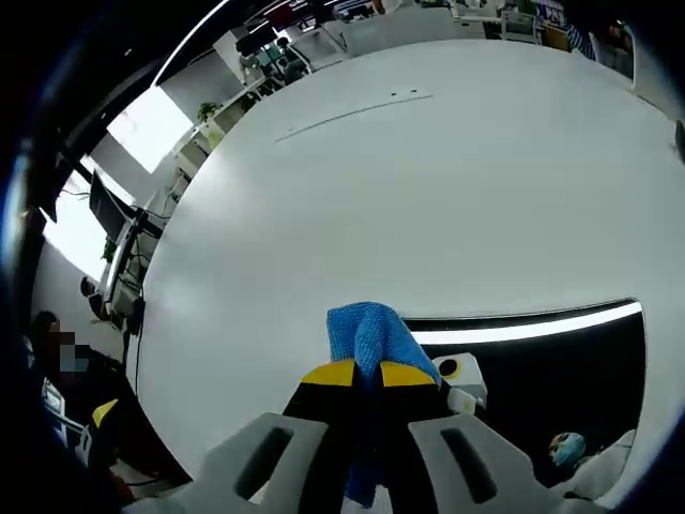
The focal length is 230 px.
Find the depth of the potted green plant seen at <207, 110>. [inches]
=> 93.7 inches
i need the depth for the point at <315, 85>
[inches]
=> 20.3 inches
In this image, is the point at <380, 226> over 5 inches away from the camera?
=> yep
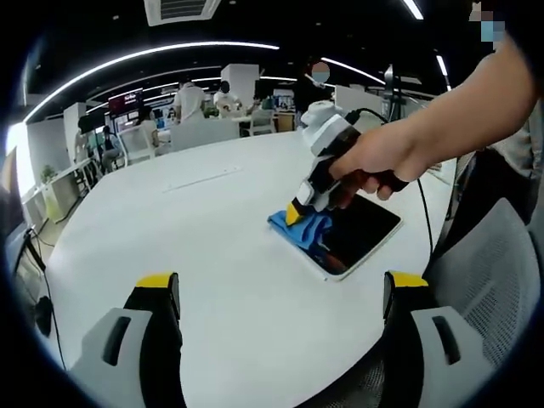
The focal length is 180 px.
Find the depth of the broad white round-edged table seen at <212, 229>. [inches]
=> 13.9 inches
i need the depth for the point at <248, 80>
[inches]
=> 172.4 inches
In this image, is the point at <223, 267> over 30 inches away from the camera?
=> nope
